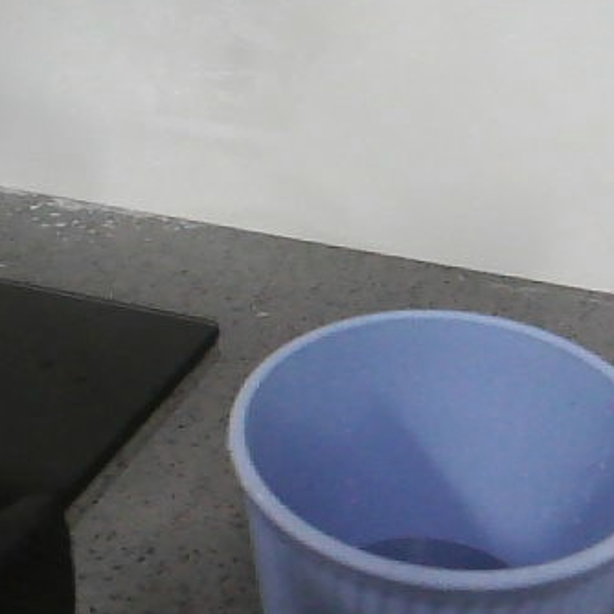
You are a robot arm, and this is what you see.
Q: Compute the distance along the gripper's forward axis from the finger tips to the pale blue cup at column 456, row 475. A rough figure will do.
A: 4 inches
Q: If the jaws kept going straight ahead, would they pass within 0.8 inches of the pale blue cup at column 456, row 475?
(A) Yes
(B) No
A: (B) No
